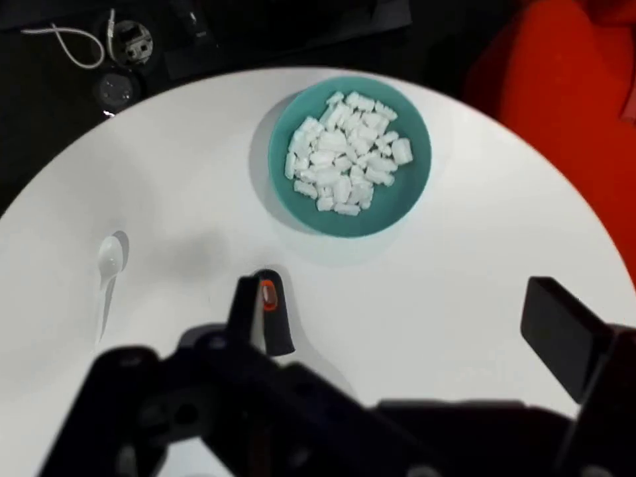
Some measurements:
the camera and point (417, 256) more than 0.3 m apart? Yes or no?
yes

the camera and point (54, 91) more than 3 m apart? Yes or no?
no

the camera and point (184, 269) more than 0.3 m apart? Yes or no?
yes

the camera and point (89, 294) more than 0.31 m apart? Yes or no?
yes

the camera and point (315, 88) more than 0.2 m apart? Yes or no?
yes

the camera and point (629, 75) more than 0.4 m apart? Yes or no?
yes

